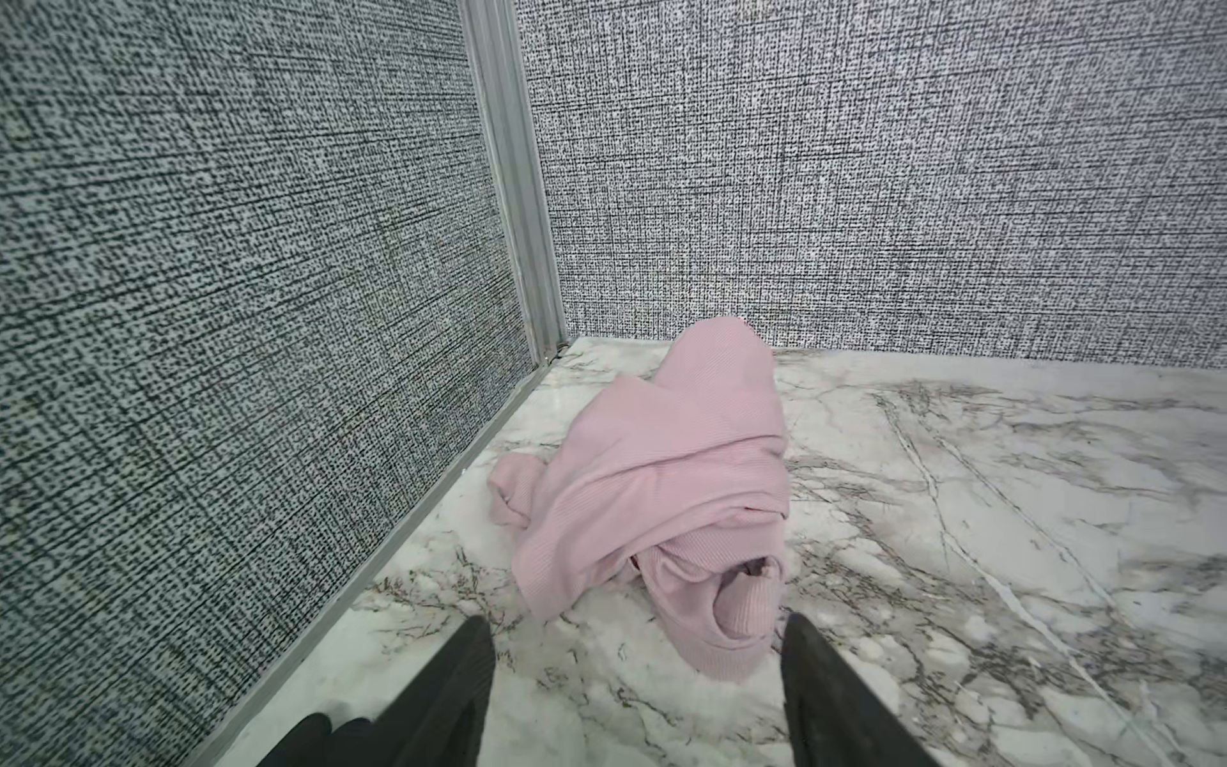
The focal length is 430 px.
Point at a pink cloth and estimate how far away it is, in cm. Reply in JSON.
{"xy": [662, 486], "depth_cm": 23.9}
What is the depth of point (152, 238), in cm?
21.9
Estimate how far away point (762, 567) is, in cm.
22.2
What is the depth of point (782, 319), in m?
0.507
